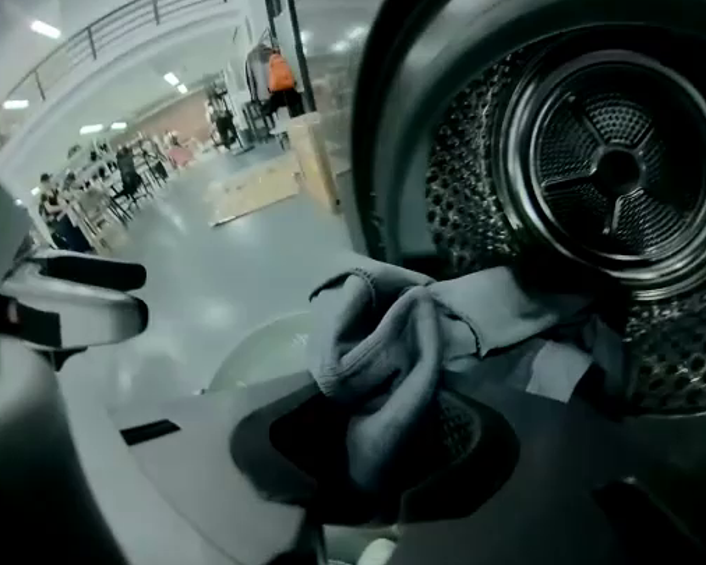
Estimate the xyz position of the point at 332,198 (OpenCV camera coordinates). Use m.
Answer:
(-0.110, -0.426, 1.028)

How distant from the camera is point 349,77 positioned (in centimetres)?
11.2

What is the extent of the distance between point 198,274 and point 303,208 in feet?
2.268

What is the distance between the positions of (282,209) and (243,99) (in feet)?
10.593

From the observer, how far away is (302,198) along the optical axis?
4.236 ft

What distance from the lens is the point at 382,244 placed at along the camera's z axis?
247 mm

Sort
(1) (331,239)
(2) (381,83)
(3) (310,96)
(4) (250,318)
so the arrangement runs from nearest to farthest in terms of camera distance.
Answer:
(2) (381,83) < (4) (250,318) < (1) (331,239) < (3) (310,96)

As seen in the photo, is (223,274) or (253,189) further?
(253,189)

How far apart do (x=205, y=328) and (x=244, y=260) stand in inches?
14.85

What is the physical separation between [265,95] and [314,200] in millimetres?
2226

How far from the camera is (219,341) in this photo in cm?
74.3

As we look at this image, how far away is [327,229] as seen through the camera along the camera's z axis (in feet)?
3.371

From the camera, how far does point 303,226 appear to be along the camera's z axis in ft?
3.564

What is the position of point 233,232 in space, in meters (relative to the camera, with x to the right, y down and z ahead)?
(-0.743, -0.295, 1.213)

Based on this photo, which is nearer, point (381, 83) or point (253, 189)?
point (381, 83)

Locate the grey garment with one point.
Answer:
(403,342)

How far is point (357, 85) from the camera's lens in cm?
10.8

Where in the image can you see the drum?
(617, 166)

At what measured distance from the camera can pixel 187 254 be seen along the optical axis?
47.01 inches
